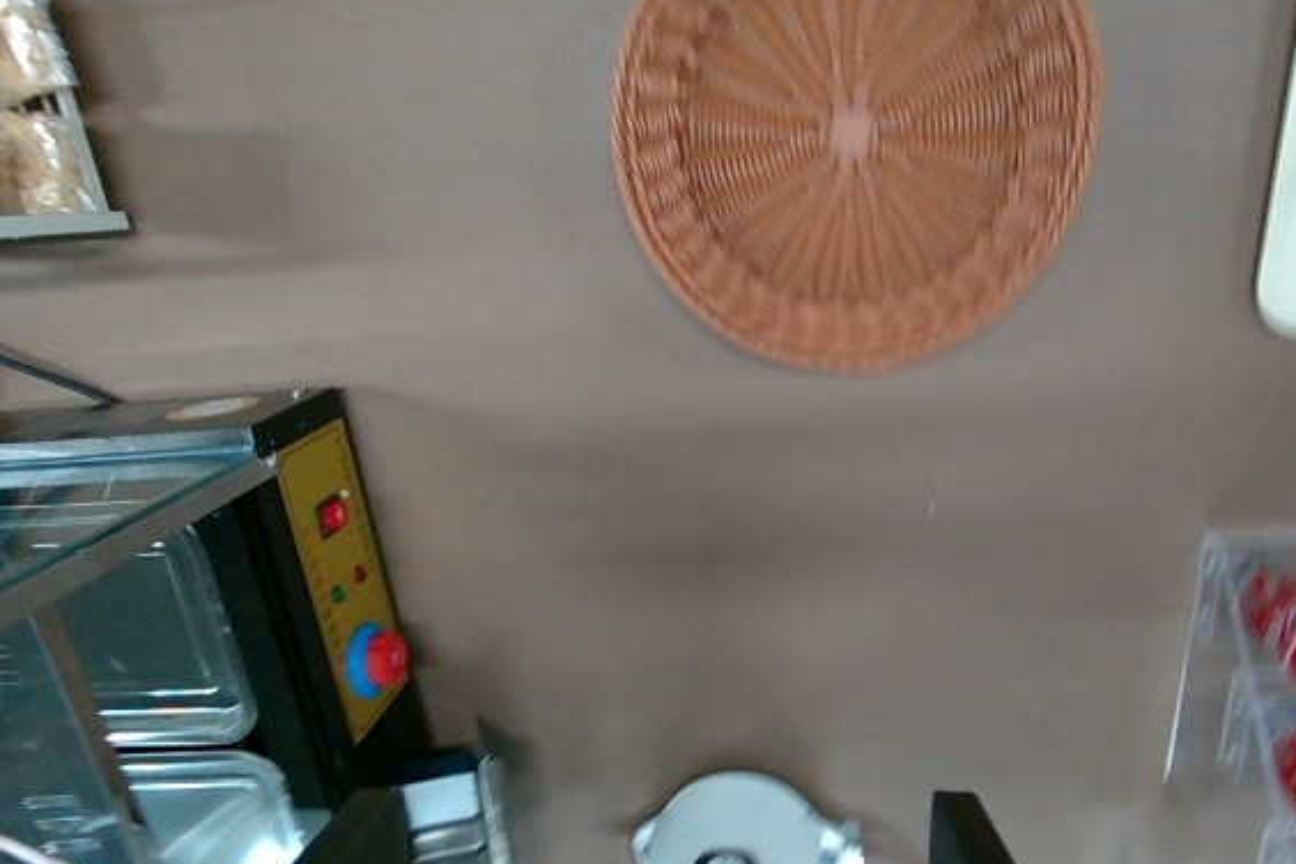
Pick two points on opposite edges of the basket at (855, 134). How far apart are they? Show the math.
True span: about 29.0 cm
Edges: (616, 164), (1090, 164)
Span in pixels = 1090 - 616 = 474 px
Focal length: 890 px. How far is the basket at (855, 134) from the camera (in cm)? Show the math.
Depth = focal length * true span / span in pixels = 890 * 29.0 / 474 = 54.5 cm
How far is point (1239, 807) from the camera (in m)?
0.753
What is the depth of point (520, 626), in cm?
74.2
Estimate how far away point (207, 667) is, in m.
0.659
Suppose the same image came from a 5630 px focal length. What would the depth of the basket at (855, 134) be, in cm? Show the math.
Depth = focal length * true span / span in pixels = 5630 * 29.0 / 474 = 344.5 cm
